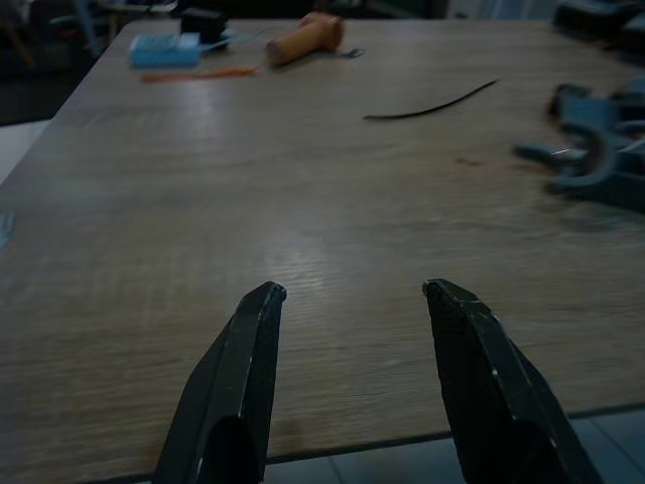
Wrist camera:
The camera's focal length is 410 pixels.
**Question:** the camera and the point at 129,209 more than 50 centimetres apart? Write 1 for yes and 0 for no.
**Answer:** 0

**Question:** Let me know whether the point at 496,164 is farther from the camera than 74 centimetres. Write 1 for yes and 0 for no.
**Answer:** 0

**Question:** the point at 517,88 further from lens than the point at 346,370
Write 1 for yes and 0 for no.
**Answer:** 1

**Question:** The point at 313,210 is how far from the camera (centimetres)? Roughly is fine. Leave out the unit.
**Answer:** 28

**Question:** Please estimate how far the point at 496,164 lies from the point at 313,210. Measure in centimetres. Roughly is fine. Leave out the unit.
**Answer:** 16

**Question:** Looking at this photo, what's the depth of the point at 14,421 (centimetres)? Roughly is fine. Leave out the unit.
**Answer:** 16

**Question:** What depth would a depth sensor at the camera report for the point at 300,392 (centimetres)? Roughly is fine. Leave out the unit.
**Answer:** 18

